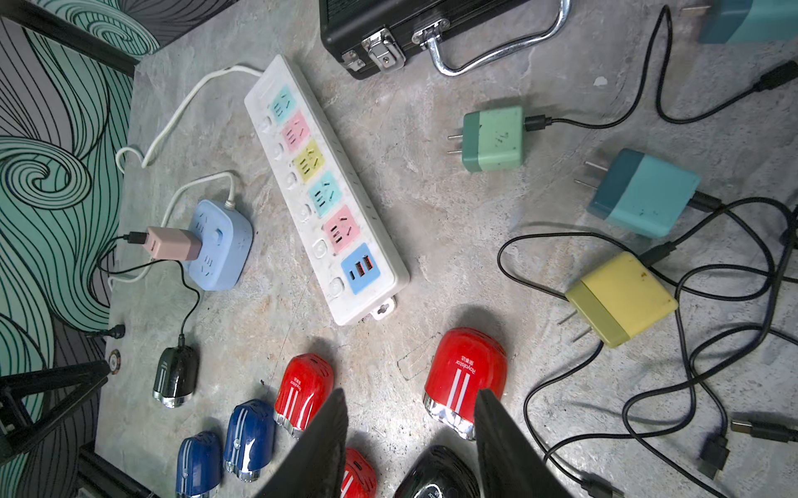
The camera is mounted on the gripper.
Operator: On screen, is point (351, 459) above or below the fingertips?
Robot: Below
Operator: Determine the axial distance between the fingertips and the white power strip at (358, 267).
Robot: Approximately 16.1 centimeters
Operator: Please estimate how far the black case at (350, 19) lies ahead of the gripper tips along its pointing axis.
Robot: Approximately 23.9 centimeters
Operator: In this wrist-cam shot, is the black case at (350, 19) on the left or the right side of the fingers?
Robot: Left
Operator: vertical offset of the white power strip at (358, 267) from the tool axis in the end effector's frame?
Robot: Down 4.4 centimeters
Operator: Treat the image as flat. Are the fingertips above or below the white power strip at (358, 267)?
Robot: Below
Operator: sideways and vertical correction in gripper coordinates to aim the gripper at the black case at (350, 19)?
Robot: Left 5.1 centimeters; up 14.4 centimeters
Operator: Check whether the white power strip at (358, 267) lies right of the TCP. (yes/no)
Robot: No
